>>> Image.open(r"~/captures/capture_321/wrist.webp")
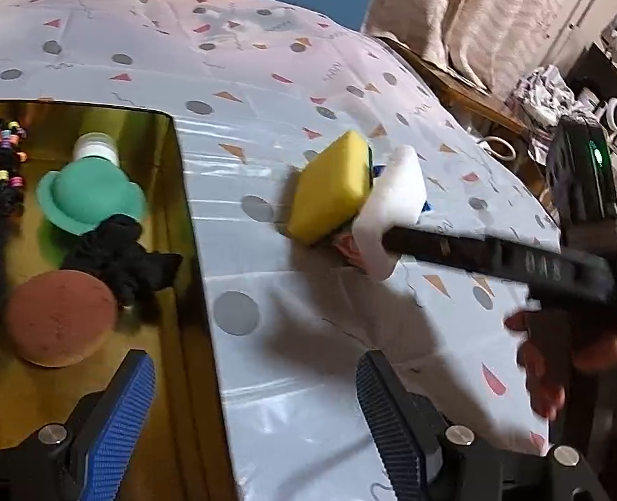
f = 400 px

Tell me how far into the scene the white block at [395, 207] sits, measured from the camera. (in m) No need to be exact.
0.26 m.

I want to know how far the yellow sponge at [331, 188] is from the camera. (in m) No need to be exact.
0.30 m.

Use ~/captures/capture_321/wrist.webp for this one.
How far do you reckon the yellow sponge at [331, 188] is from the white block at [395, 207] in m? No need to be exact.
0.06 m.

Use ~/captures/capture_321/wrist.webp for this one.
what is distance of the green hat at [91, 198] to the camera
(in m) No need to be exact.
0.21 m.

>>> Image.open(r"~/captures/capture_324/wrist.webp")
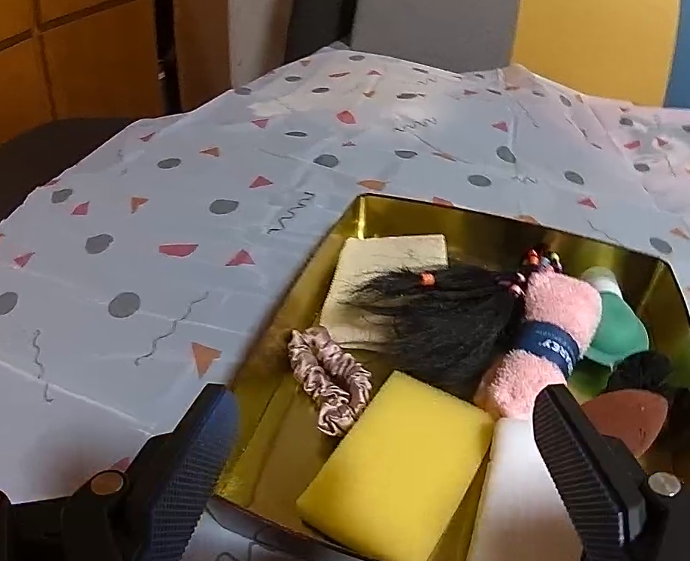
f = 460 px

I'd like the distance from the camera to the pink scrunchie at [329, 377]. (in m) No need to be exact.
0.30 m.

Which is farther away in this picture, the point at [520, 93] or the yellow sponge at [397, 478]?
The point at [520, 93].

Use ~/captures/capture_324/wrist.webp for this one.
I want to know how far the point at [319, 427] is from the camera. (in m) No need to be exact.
0.26 m.

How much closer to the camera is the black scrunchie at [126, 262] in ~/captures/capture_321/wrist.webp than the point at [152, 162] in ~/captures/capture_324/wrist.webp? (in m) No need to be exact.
0.34 m.

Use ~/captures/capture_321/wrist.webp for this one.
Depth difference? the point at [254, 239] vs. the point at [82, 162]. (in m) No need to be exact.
0.08 m.

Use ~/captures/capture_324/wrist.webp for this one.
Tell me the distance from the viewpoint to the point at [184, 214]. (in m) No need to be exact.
0.44 m.

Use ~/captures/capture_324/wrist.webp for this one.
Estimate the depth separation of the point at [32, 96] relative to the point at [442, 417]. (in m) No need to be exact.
0.46 m.

